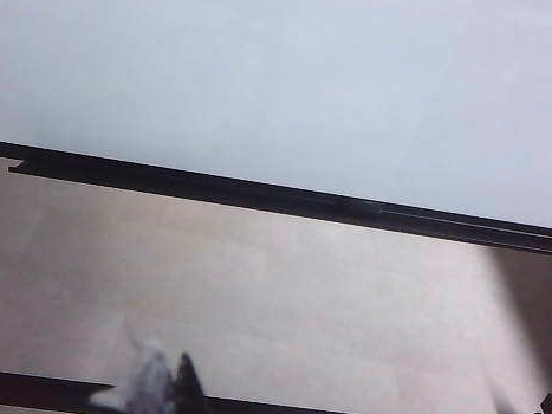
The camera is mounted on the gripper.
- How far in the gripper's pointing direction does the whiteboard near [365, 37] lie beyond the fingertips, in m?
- Close to 0.370 meters.
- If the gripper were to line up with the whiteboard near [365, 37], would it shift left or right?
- Hmm, right.
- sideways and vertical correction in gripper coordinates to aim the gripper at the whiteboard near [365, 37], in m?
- Move the gripper 0.124 meters right and 0.046 meters down.
